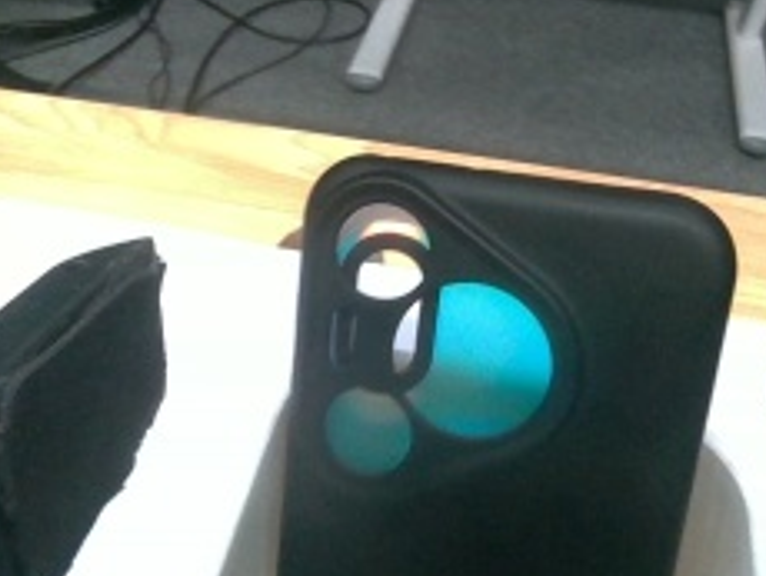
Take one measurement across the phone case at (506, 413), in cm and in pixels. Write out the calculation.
Actual size ≈ 7.2 cm
Edges: (296, 395), (700, 430)
Size in the image = √((700 − 296)² + (430 − 395)²) = 406 px
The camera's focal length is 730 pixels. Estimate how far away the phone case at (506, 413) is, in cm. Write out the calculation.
Distance from the camera = focal length × actual size ÷ size in the image = 730 × 7.2 ÷ 406 = 12.9 cm
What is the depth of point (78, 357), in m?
0.073
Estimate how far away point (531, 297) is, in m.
0.127
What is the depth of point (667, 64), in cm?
151.7
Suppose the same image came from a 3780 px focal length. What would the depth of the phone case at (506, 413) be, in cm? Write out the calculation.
Distance from the camera = focal length × actual size ÷ size in the image = 3780 × 7.2 ÷ 406 = 67.0 cm
